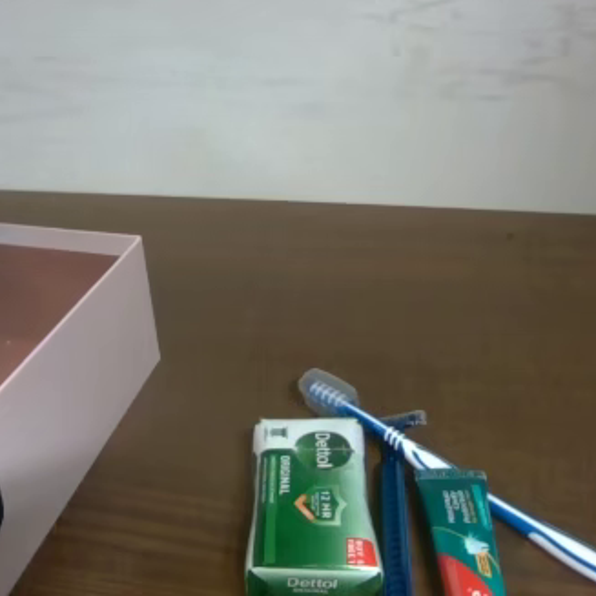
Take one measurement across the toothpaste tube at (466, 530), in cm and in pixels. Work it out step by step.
Actual size ~ 2.7 cm
Edges: (431, 537), (492, 526)
Size in the image = sqrt((492 - 431)**2 + (537 - 526)**2) = 62 px
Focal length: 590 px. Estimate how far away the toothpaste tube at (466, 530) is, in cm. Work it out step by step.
Depth = focal length * actual size / size in the image = 590 * 2.7 / 62 = 25.7 cm
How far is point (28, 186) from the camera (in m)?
0.673
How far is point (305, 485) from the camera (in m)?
0.265
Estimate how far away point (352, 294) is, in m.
0.471
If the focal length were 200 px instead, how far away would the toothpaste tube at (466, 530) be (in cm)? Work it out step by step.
Depth = focal length * actual size / size in the image = 200 * 2.7 / 62 = 8.7 cm
